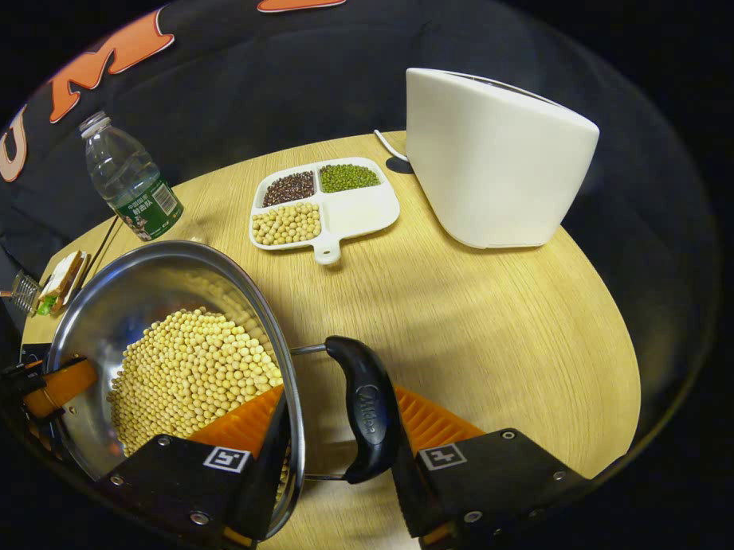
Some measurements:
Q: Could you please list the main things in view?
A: Metal pot of beans, divided dish, plastic bottle, white appliance, table, gripper fingers
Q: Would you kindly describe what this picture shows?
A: A gripper is at the black handle of a metal pot holding pale yellow beans on a wooden table, with a divided dish of beans, a bottle and a white appliance nearby.
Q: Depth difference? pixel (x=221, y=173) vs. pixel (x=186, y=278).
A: Something like 22.4 cm.
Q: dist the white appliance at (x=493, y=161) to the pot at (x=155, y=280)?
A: It's about 27.3 cm.
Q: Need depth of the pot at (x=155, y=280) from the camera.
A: Roughly 15.7 cm from the viewpoint.
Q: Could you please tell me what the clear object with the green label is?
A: A plastic bottle
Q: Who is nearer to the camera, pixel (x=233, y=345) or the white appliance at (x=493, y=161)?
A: The white appliance at (x=493, y=161) is the nearer one.
